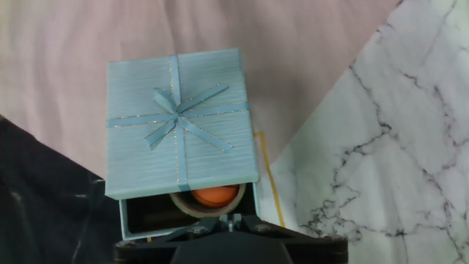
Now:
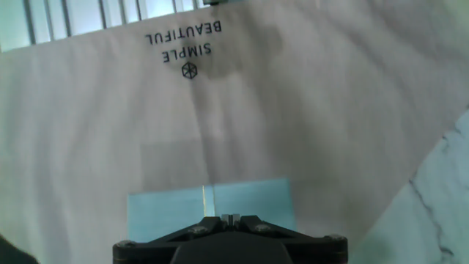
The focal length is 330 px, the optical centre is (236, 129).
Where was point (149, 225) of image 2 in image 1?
[123, 82]
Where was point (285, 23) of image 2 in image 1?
out of view
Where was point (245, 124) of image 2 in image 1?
[207, 22]
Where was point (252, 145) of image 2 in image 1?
[214, 39]
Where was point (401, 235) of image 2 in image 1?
[342, 112]
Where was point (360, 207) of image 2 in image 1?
[307, 89]
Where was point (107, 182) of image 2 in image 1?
[92, 71]
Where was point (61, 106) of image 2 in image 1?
[54, 9]
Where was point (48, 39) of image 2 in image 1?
out of view
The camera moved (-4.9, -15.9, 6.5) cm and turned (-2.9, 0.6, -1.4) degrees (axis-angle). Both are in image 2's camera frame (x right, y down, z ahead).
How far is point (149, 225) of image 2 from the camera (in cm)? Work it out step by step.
In image 1: (123, 82)
Lens distortion: small
Corrected for the turn = (123, 82) rotated by (2.9, -0.6, 1.4) degrees = (120, 62)
Shift in y = 62 - 225 = -163 px
Pixels from centre = 62 - 129 = -67 px
Depth = (focal length × move down - pixels from centre × move ahead) / shift = (330 × (-15.9) - (-67) × 6.5) / (-163) = (-5247 - (-435.5)) / (-163) = -4811.5 / (-163) = 29.5 cm
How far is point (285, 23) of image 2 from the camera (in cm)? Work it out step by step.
In image 1: out of view, so can't triangulate
Estimated depth ≈ 36.9 cm
